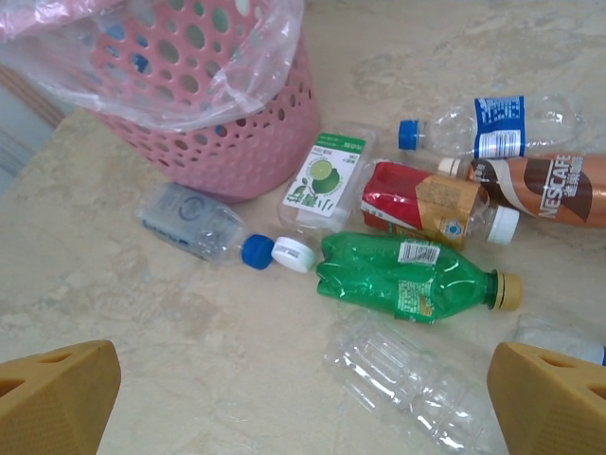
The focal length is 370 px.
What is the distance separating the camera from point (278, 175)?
0.408 m

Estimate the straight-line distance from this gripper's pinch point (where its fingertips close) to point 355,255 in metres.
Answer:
0.220

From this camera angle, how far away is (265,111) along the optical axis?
32.5 cm

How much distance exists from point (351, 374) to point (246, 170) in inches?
8.57

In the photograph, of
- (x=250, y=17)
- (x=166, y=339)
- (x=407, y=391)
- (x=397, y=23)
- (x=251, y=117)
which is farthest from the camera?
(x=397, y=23)

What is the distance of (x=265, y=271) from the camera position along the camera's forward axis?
379mm

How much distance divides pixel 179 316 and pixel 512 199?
0.331 m

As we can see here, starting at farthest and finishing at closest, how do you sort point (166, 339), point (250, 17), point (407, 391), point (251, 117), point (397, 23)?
1. point (397, 23)
2. point (166, 339)
3. point (251, 117)
4. point (407, 391)
5. point (250, 17)

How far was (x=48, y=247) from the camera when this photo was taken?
18.89 inches

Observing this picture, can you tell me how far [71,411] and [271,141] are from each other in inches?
12.05

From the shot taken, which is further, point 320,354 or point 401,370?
point 320,354

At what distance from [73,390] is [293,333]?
274 mm

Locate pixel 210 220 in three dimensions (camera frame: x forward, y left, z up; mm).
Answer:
(361, 87, 5)

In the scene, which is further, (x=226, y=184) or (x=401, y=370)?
(x=226, y=184)

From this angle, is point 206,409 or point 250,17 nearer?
point 250,17

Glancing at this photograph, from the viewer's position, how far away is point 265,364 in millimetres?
334

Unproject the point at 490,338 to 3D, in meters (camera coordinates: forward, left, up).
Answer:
(0.295, -0.152, -0.091)

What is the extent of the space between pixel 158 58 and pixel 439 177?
0.232 metres

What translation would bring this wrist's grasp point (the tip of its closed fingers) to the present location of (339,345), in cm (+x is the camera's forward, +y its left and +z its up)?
(23.1, -3.3, -7.1)

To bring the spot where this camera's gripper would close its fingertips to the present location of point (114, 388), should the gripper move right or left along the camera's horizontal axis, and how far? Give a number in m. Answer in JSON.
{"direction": "left", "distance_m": 0.048}

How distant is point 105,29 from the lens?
0.220m

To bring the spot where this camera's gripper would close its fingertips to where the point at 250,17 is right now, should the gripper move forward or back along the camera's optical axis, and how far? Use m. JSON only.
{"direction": "forward", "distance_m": 0.152}

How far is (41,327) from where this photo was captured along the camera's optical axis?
42.1 centimetres

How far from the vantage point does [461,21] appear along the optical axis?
1.558 feet

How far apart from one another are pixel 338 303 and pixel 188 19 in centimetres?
25.1

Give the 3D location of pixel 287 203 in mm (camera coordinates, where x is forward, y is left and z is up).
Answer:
(359, 13, 21)

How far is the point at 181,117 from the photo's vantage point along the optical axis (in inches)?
11.31
